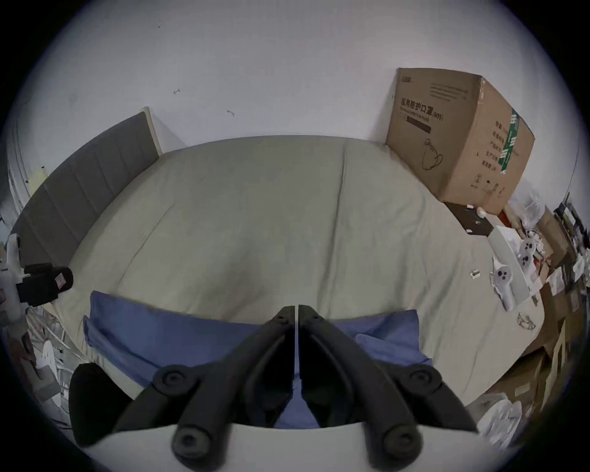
Q: Does the gap between the lens and the shirt @ 178,331 exceed 10 cm?
A: yes
Q: is point 270,355 nearer to camera compared to point 264,296
A: yes
Q: Depth of point 151,227 from the viewer?
A: 40.2 cm
Q: If you measured straight from point 437,155 to the shirt @ 178,331 with a ruler, what would you get?
A: 91.6 cm
Q: Determine the distance from point 264,296 to point 227,241.
A: 15.6 cm
Q: Check whether the distance from the camera to point 311,298 is below 50 cm.
A: yes
Q: Given 40 cm, is point 407,278 nearer the camera than that?
A: yes
Q: What distance separates point 270,355 from point 311,298?
A: 22.5 cm
